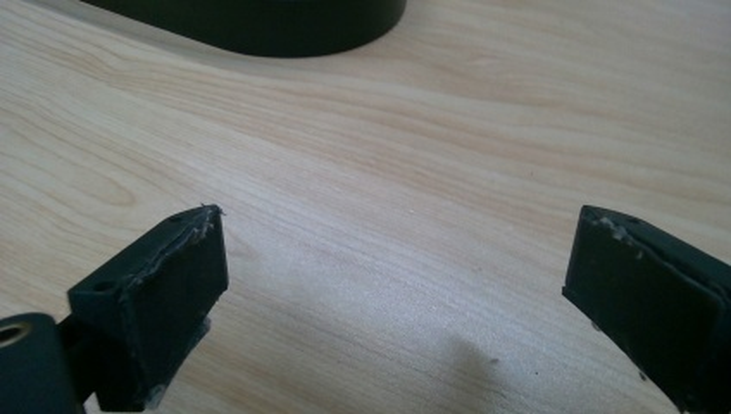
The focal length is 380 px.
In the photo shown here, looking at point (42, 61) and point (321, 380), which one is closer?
point (321, 380)

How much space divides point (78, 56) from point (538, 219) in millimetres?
220

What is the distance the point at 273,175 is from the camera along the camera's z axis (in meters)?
0.147

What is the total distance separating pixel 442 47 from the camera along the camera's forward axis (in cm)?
21.0

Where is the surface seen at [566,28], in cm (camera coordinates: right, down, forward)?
(12.8, -11.4, 23.7)

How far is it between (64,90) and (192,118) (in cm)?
5.9

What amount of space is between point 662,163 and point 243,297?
19.2cm

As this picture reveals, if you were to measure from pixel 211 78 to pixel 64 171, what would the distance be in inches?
2.85

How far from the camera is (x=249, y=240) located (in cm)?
13.0

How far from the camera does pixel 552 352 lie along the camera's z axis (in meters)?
0.118

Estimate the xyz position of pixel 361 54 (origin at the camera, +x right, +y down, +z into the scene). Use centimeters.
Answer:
(-0.2, -8.1, 19.8)

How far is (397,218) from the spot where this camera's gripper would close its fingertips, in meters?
0.029

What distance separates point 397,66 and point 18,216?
170mm

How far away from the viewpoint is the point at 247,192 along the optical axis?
0.141m

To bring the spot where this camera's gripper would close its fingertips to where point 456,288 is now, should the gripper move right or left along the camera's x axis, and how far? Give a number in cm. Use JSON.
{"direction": "right", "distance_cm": 2.2}

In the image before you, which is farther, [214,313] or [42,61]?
[42,61]

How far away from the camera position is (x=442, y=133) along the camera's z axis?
0.556 ft

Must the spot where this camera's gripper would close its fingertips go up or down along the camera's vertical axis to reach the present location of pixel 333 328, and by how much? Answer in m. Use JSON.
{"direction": "down", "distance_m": 0.031}

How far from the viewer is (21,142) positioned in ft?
0.473

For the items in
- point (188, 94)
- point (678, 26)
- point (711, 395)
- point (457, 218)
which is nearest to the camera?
point (711, 395)

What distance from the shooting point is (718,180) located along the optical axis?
0.560 feet

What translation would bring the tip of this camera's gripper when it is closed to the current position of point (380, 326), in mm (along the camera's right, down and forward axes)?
(-4, 31, 5)

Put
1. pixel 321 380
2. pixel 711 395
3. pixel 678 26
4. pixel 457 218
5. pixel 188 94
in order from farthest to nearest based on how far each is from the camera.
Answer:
pixel 678 26, pixel 188 94, pixel 457 218, pixel 321 380, pixel 711 395

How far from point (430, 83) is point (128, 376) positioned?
173mm

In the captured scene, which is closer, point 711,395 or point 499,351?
point 711,395

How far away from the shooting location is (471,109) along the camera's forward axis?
18.2 centimetres

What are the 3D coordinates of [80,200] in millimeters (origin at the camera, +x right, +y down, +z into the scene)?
(-101, -2, 132)
